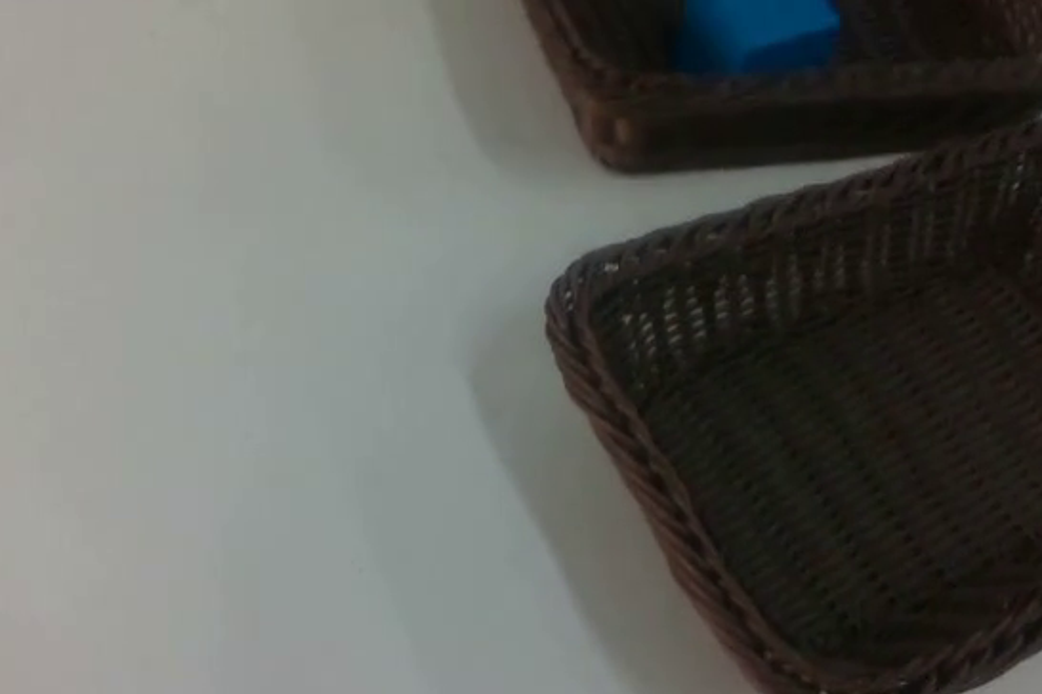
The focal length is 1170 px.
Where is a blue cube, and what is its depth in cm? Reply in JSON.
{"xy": [728, 37], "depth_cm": 50.1}
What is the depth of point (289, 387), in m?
0.453
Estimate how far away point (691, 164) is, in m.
0.531
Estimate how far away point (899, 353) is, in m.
0.488
